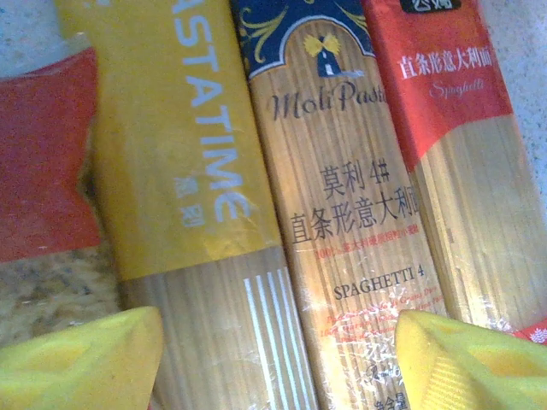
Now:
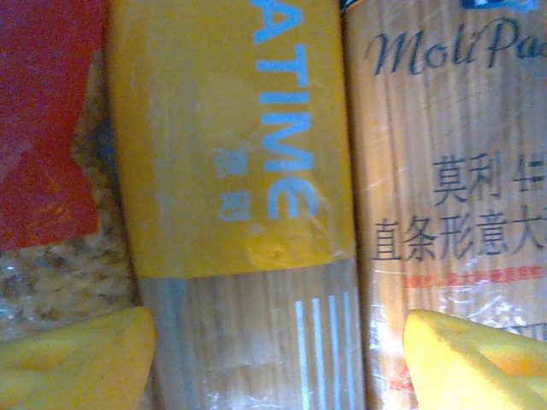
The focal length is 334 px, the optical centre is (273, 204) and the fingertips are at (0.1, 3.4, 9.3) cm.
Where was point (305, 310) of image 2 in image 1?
[251, 285]
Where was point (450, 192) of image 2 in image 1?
[334, 189]
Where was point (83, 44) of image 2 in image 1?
[81, 114]
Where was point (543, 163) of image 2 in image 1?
[385, 165]
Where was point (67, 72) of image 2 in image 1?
[71, 134]
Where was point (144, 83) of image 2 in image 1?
[120, 139]
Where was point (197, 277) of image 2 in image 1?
[170, 270]
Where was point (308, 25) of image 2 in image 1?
[226, 93]
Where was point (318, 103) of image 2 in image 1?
[240, 141]
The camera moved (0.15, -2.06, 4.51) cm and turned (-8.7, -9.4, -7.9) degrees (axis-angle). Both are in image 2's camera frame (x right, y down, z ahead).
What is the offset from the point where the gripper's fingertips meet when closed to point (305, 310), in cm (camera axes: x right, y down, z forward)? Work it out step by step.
Match in image 1: (251, 285)
Lens distortion: small
Corrected for the turn = (251, 285) rotated by (8.7, 9.4, 7.9) degrees = (298, 233)
Shift in y = 233 − 310 = -77 px
Pixels from centre = 233 − 204 = 29 px
Depth = (focal length × move down − pixels from centre × move ahead) ÷ shift = (334 × (-2.06) − 29 × 4.51) ÷ (-77) = (-688.04 − 130.79) ÷ (-77) = -818.83 ÷ (-77) = 10.6 cm
Right of the camera = (x − centre x) × depth ÷ focal length = (305 − 273) × 10.6 ÷ 334 = 1.0 cm
Down from the camera = (y − centre y) × depth ÷ focal length = (310 − 204) × 10.6 ÷ 334 = 3.4 cm
From the fingertips = (right, down, depth) − fingertips = (1.0, 3.4, 10.6) − (0.1, 3.4, 9.3) = (0.9, 0.0, 1.3) cm
Between the fingers? maybe
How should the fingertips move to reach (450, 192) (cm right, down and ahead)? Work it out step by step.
Match in image 1: (334, 189)
Lens distortion: small
Corrected for the turn = (334, 189) rotated by (8.7, 9.4, 7.9) degrees = (400, 149)
Shift in x = 400 − 450 = -50 px
Pixels from centre = 400 − 273 = 127 px
Depth = (focal length × move right − pixels from centre × move ahead) ÷ shift = (334 × 0.15 − 127 × 4.51) ÷ (-50) = (50.1 − 572.77) ÷ (-50) = -522.67 ÷ (-50) = 10.5 cm
Right of the camera = (x − centre x) × depth ÷ focal length = (450 − 273) × 10.5 ÷ 334 = 5.6 cm
Down from the camera = (y − centre y) × depth ÷ focal length = (192 − 204) × 10.5 ÷ 334 = -0.4 cm
From the fingertips = (right, down, depth) − fingertips = (5.6, -0.4, 10.5) − (0.1, 3.4, 9.3) = (5.5, -3.8, 1.2) cm
Between the fingers? no
